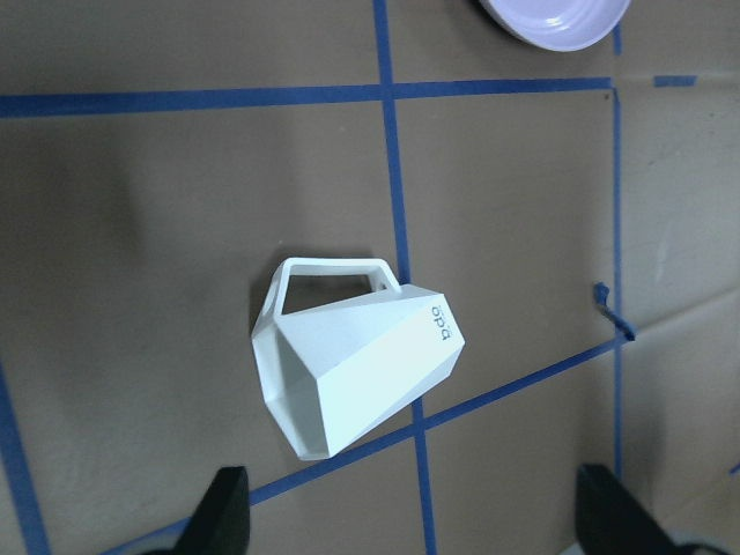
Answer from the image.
Query: wrist cam: the plate at (561, 26) above or below the jaws' center line, how far
(Unit: centimeters) Round it.
Result: A correction of 23 cm up.
Query: Lateral offset, tool tip to the plate at (561, 26)? (Unit: centimeters) Round it.
Result: 13 cm right to line up with the plate at (561, 26).
Query: what's the forward distance to the plate at (561, 26) from the fingertips along the gripper's pointing direction
(Unit: centimeters) Round it.
Result: Looks like 27 cm.
